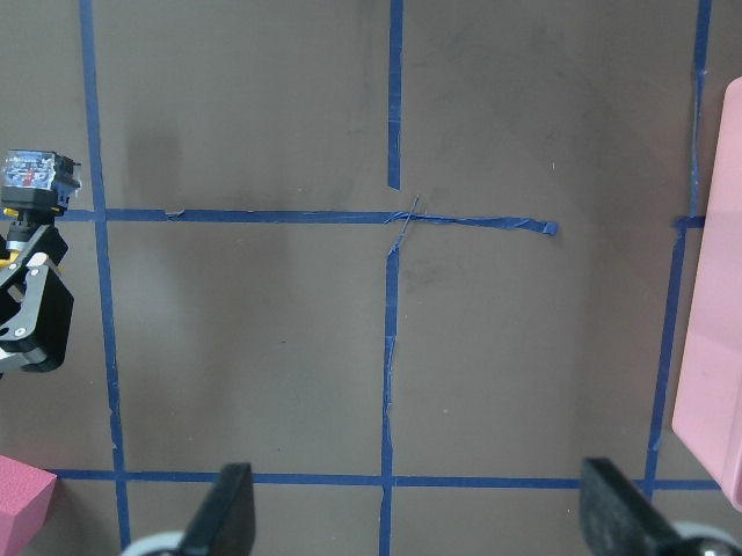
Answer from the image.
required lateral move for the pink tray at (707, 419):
right
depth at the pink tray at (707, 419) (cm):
41.1
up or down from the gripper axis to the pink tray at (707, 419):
down
